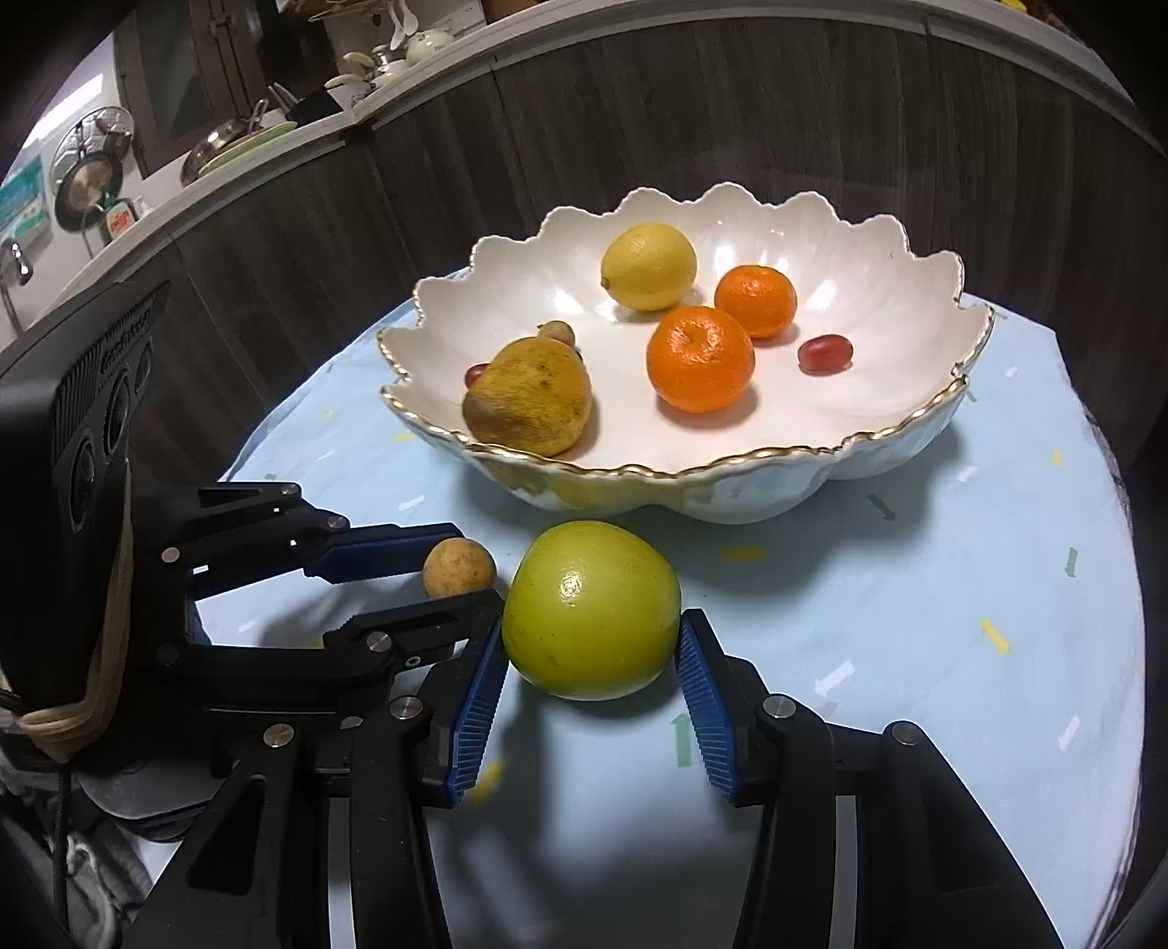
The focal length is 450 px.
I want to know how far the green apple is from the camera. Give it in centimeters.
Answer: It's roughly 9.7 centimetres from the lens.
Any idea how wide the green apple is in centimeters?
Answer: I'd say 4.2 centimetres.
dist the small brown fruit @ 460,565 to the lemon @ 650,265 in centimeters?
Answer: I get 19.1 centimetres.
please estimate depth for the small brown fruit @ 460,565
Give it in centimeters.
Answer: Maybe 14.0 centimetres.
